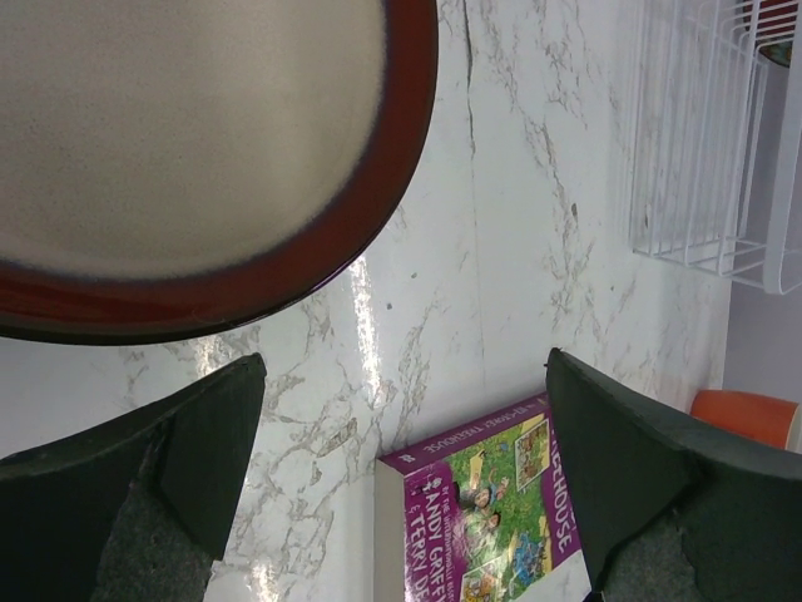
From the wrist camera view, is the glossy plate at 52,306 on the gripper's left side? Write 1 for yes and 0 for no. 1
The purple book at 474,513 - right of the hand or not? Write 1 for yes and 0 for no. 1
